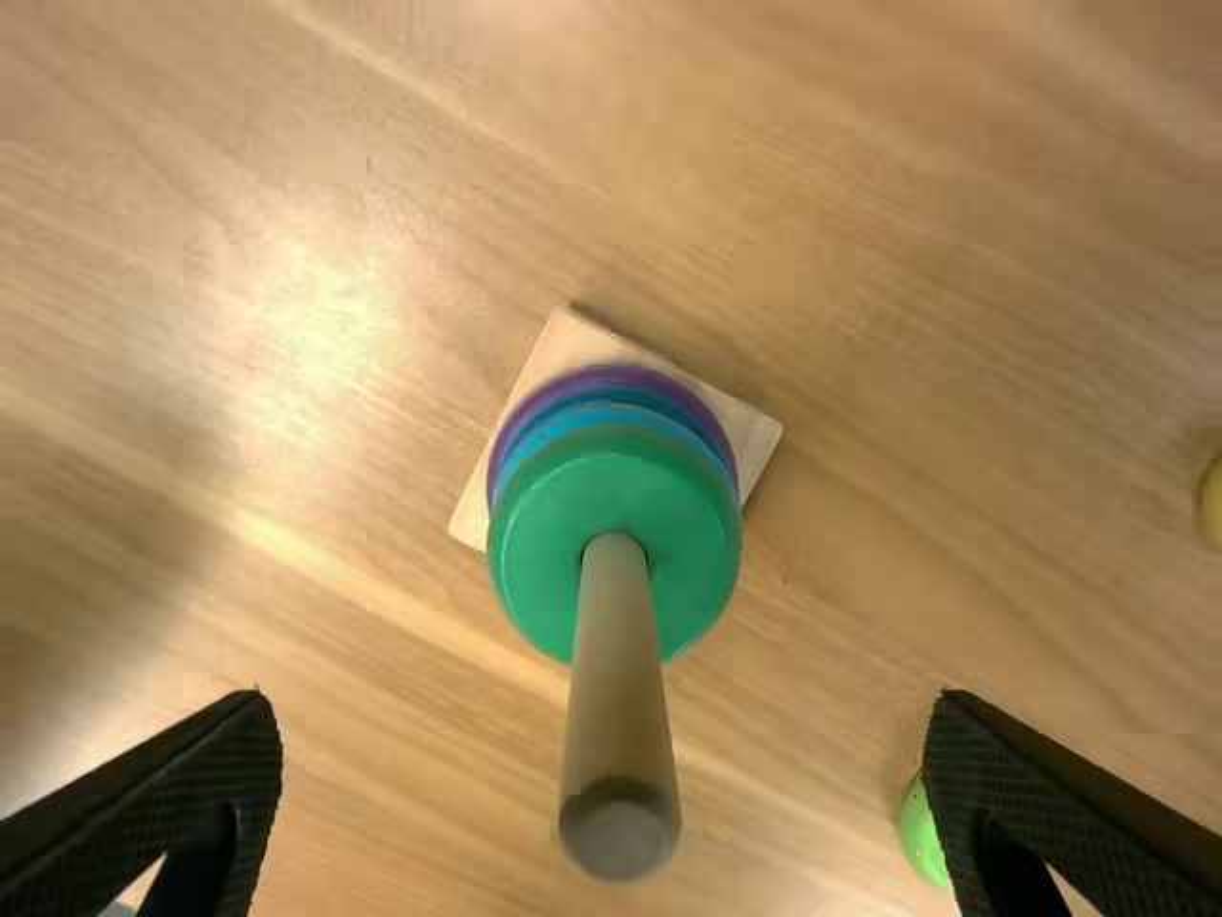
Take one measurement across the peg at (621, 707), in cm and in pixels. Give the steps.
Actual size ~ 1.3 cm
Edges: (568, 707), (665, 707)
Size in the image = 665 - 568 = 97 px
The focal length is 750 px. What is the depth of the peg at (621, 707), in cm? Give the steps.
Depth = focal length * actual size / size in the image = 750 * 1.3 / 97 = 10.1 cm
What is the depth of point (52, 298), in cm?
25.1
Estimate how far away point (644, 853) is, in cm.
8.0
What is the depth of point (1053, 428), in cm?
25.5
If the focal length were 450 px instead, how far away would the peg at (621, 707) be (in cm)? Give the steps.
Depth = focal length * actual size / size in the image = 450 * 1.3 / 97 = 6.0 cm
